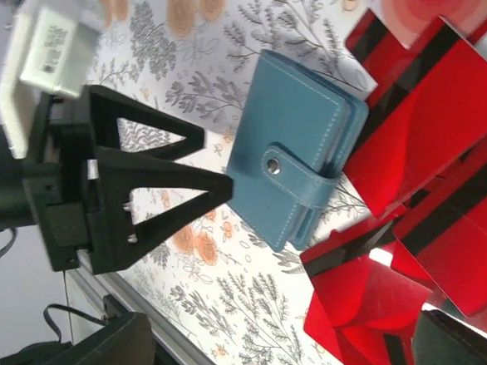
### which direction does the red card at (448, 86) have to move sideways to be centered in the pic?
Left.

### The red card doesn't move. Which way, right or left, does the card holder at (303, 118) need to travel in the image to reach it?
Right.

